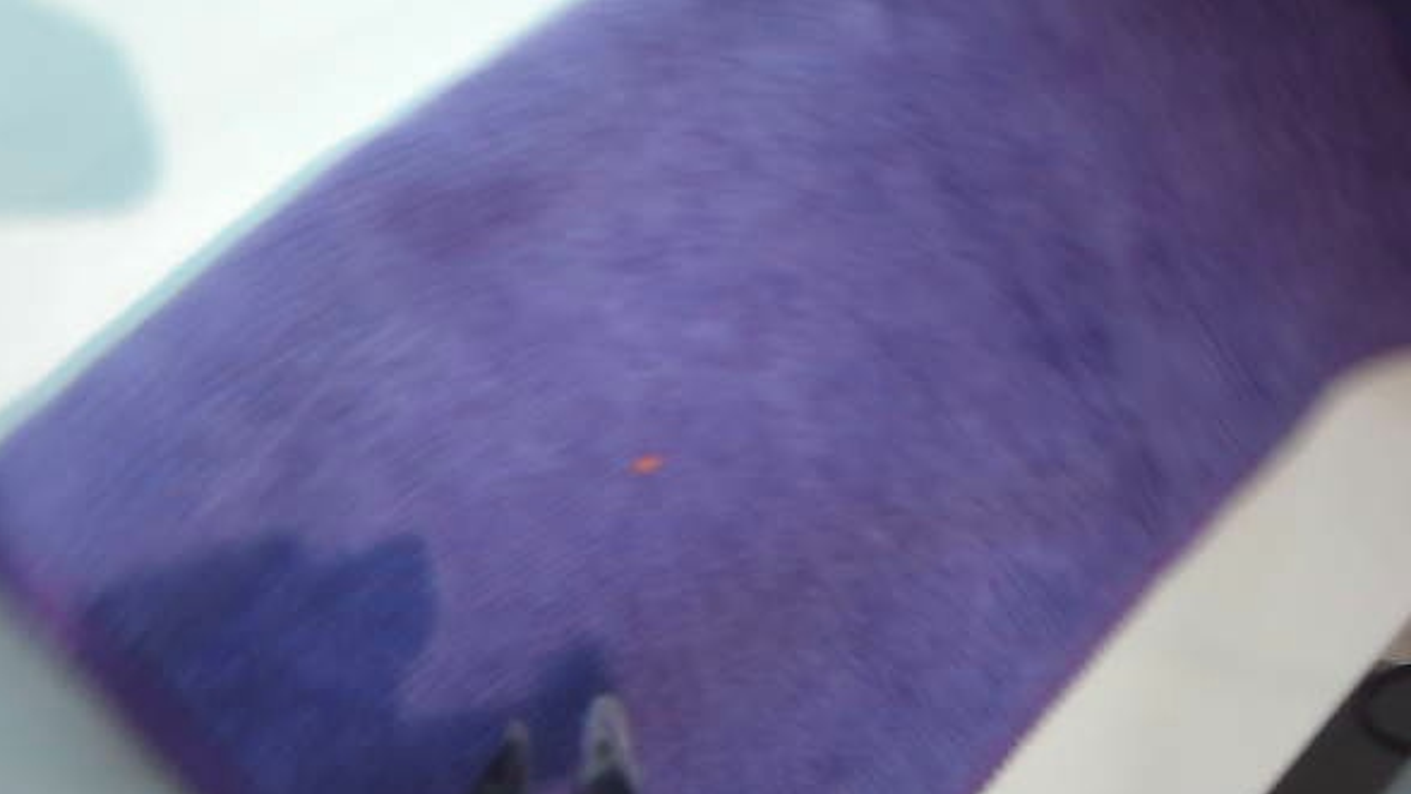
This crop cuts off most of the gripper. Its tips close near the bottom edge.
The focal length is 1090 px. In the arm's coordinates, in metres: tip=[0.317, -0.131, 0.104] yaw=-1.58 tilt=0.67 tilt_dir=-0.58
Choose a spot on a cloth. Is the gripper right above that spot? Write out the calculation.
Cloth: pixel (788, 344)
Going straight down, the gripper lands at: (420, 635)
Error right in the picture ≈ 0.058 m
Error up in the picture ≈ 0.043 m
Picture right, in the arm's axes = (cos(yaw), sin(yaw)) = (cos(-1.58), sin(-1.58)) = (-0.009, -1.000)
Picture up, in the arm's axes = (-sin(yaw), cos(yaw)) = (1.000, -0.009)
Move = error right * picture right + error up * picture up = 0.058 * (-0.009, -1.000) + 0.043 * (1.000, -0.009) = (0.042, -0.058) m
New position = tip + move = (0.317, -0.131) + (0.042, -0.058) = (0.359, -0.189) m
Length of the move = sqrt(0.042^2 + (-0.058)^2) = 0.072 m
Lined up (within 0.02 m)? 0.072 >= 0.02, so no
